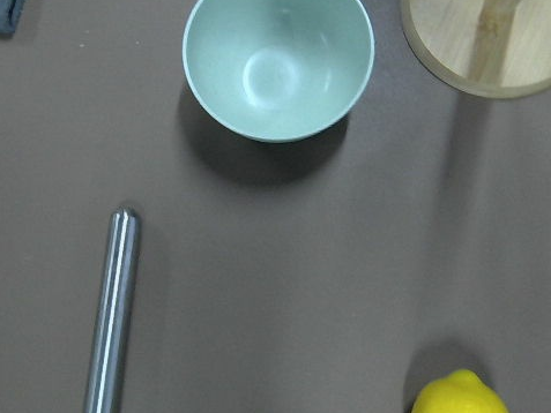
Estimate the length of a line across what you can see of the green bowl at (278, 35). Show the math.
Real size ≈ 13.3 cm
Edges: (183, 50), (373, 50)
Size in pixels = 373 − 183 = 190 px
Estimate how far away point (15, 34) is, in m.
0.451
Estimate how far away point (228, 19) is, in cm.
40.6
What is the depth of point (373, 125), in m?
0.417
